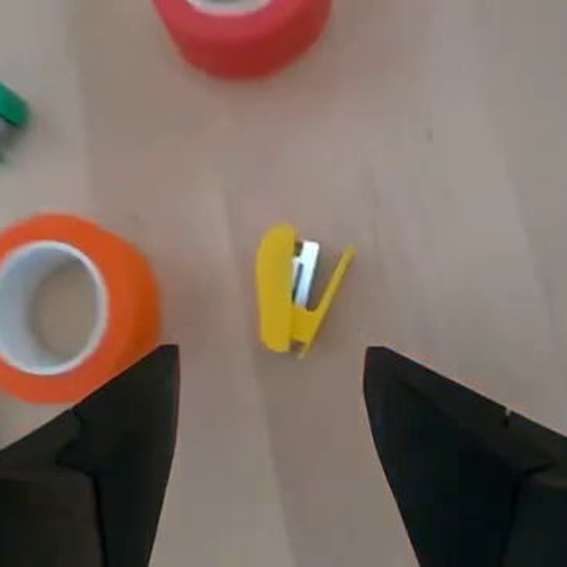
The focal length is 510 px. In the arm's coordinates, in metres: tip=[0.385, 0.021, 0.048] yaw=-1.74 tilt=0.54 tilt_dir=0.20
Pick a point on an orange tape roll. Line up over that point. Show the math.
Orange tape roll: pixel (60, 306)
Spot straight below the gripper: (300, 363)
Offset right in the picture: about -0.087 m
Offset up in the picture: about 0.020 m
Picture right, in the arm's axes = (cos(yaw), sin(yaw)) = (cos(-1.74), sin(-1.74)) = (-0.168, -0.986)
Picture up, in the arm's axes = (-sin(yaw), cos(yaw)) = (0.986, -0.168)
Move = offset right * picture right + offset up * picture up = -0.087 * (-0.168, -0.986) + 0.020 * (0.986, -0.168) = (0.034, 0.082) m
Target = tip + move = (0.385, 0.021) + (0.034, 0.082) = (0.419, 0.103) m
Distance to move = sqrt(0.034^2 + 0.082^2) = 0.089 m
Lined up to begin with (within 0.02 m)? 0.089 >= 0.02, so no
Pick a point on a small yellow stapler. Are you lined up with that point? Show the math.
Small yellow stapler: pixel (295, 292)
Spot straight below the gripper: (300, 363)
Offset right in the picture: about -0.001 m
Offset up in the picture: about 0.021 m
Picture right, in the arm's axes = (cos(yaw), sin(yaw)) = (cos(-1.74), sin(-1.74)) = (-0.168, -0.986)
Picture up, in the arm's axes = (-sin(yaw), cos(yaw)) = (0.986, -0.168)
Move = offset right * picture right + offset up * picture up = -0.001 * (-0.168, -0.986) + 0.021 * (0.986, -0.168) = (0.021, -0.003) m
Target = tip + move = (0.385, 0.021) + (0.021, -0.003) = (0.406, 0.018) m
Distance to move = sqrt(0.021^2 + (-0.003)^2) = 0.021 m
Lined up (within 0.02 m)? 0.021 >= 0.02, so no
